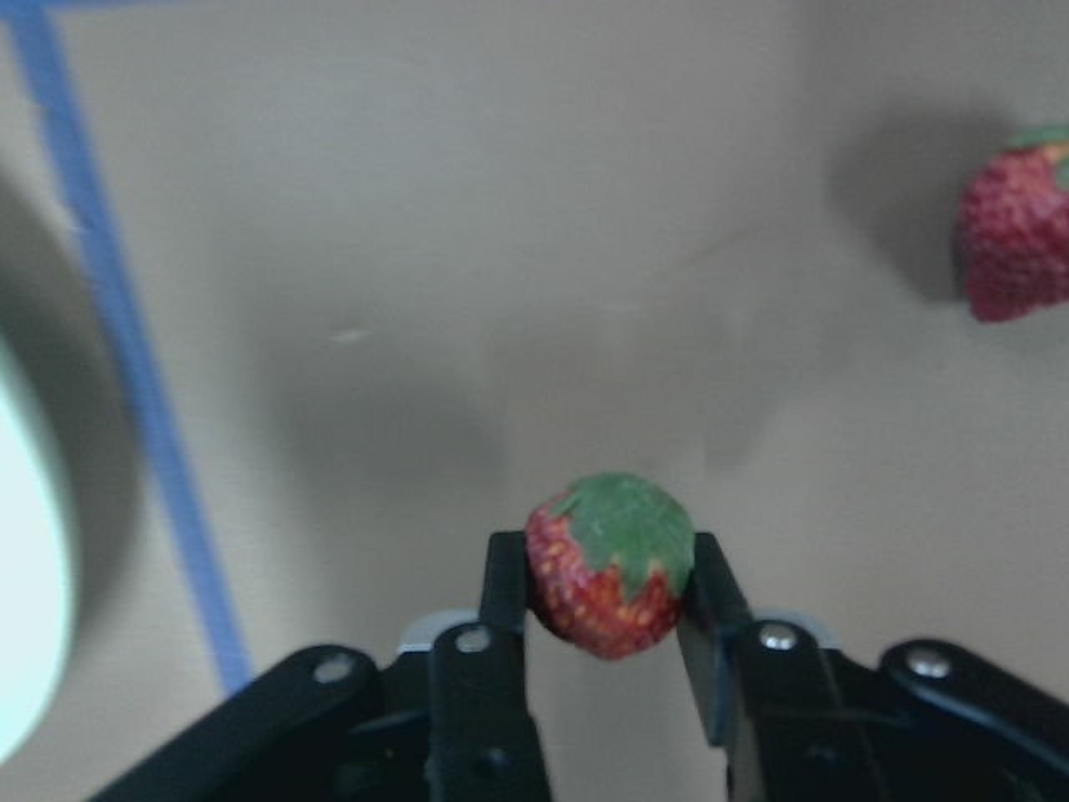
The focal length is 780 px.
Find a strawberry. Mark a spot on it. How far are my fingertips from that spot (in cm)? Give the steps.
Where the fingertips would meet: at (603, 587), depth ≈ 15.9 cm
Strawberry: at (610, 543), depth ≈ 13.0 cm
Ahead = object depth − fingertip depth = 13.0 − 15.9 = -2.9 cm
Right of the fingertips ≈ -0.1 cm
Down from the fingertips ≈ -1.4 cm
Straight-line distance = √(ahead² + right² + down²) = √((-2.9)² + (-0.1)² + (-1.4)²) = 3.2 cm
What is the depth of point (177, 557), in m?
0.197
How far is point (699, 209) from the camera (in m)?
0.162
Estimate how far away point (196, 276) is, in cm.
16.9
